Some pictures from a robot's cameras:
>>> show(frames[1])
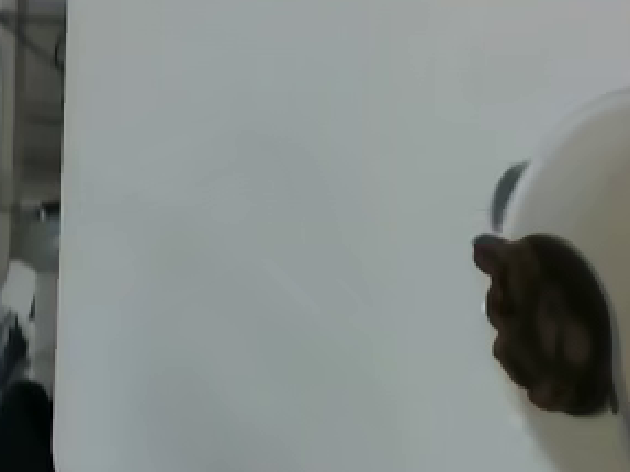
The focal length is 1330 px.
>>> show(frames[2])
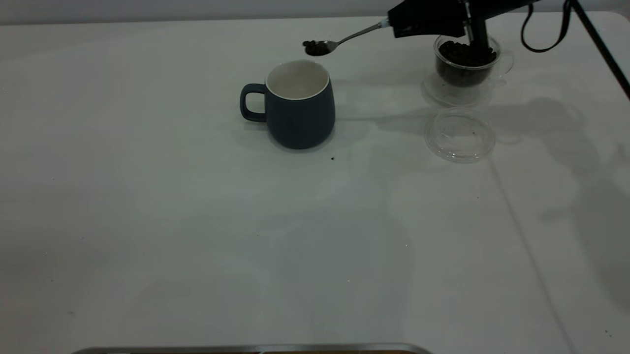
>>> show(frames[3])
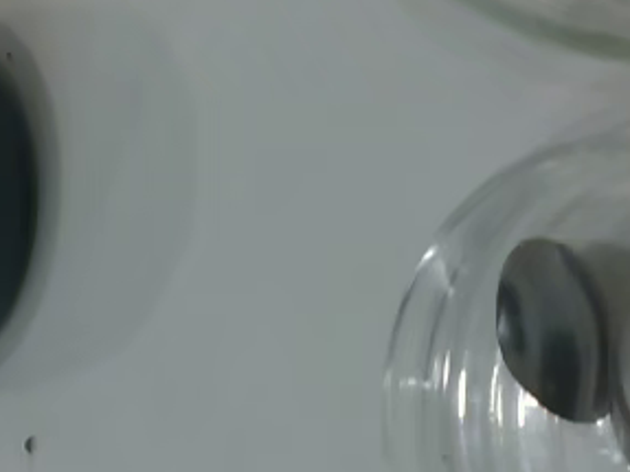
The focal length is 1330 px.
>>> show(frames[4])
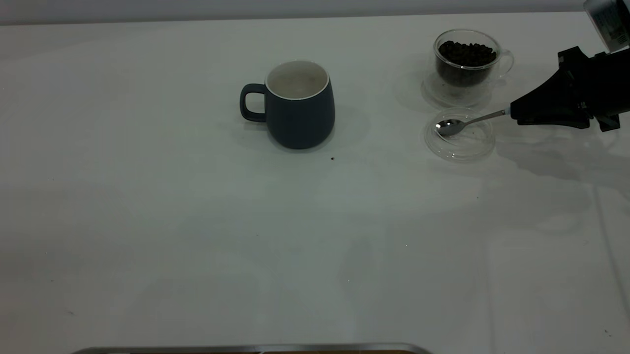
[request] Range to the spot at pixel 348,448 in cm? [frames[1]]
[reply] 51.7cm
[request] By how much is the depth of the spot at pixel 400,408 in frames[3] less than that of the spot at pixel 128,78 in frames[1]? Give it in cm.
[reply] 49.2cm
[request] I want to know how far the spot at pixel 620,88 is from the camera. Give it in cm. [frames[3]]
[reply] 21.4cm
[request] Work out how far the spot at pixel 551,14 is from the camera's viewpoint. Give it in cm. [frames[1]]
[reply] 40.2cm
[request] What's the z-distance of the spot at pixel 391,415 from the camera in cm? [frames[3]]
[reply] 24.0cm
